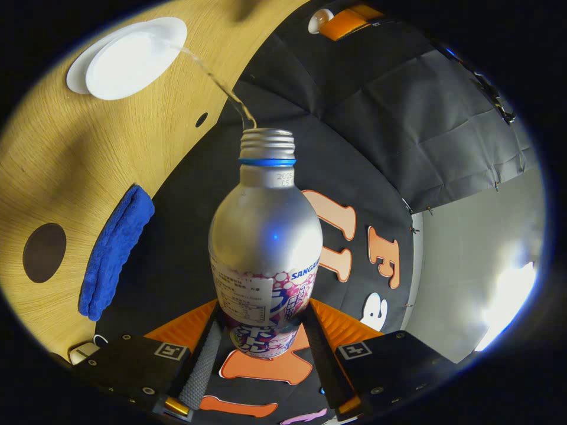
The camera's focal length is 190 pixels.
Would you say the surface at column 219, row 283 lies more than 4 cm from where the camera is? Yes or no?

yes

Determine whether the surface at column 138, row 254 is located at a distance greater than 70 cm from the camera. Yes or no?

no

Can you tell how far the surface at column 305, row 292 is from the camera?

9.1 cm

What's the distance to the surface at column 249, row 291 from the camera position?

7.6 cm

